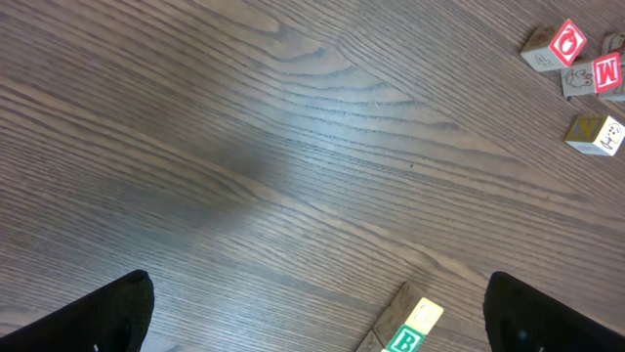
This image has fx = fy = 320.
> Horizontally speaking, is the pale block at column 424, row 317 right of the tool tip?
Yes
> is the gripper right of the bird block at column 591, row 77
No
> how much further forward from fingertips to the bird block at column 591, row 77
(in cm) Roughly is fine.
23 centimetres
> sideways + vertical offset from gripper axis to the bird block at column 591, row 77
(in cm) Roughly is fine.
Right by 25 centimetres, then up by 3 centimetres
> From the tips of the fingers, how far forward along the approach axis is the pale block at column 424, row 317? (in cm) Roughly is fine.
14 centimetres
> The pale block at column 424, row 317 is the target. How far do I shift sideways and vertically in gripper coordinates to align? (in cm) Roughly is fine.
Right by 10 centimetres, then down by 17 centimetres
